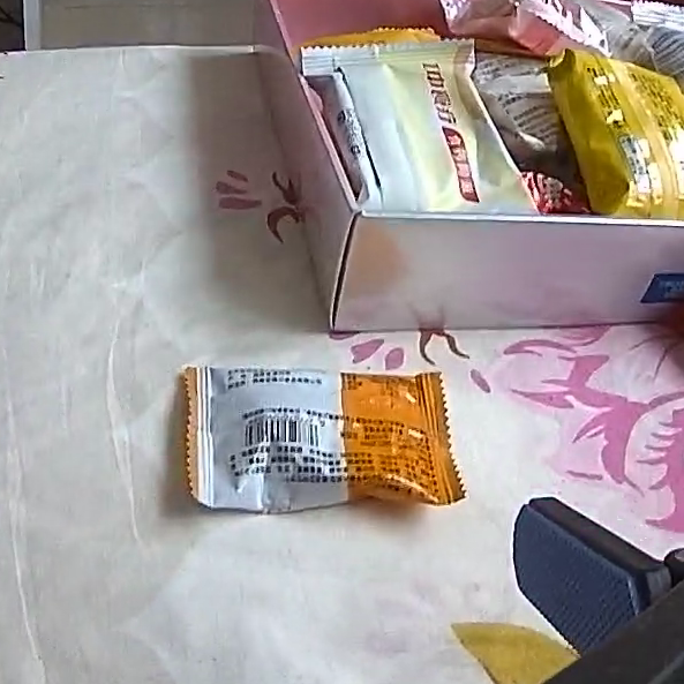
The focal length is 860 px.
silver-and-orange packet pixel:
(318, 442)
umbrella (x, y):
Not in this picture
pink box pixel:
(480, 286)
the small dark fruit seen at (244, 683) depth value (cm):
Not in view
